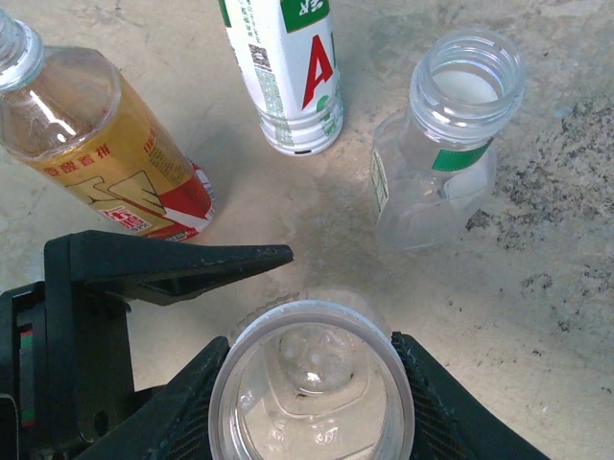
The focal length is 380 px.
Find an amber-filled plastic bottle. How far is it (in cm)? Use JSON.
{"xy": [91, 144], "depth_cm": 17.2}
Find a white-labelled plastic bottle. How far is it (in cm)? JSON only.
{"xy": [288, 67], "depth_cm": 20.8}
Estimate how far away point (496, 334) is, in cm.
25.3
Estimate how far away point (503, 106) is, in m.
0.137
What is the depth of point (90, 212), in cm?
31.5
